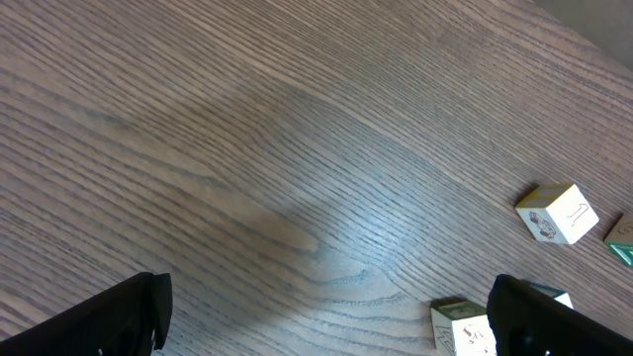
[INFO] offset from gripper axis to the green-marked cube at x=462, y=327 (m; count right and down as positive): [0.090, 0.097]
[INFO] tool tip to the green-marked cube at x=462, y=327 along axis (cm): 6.6
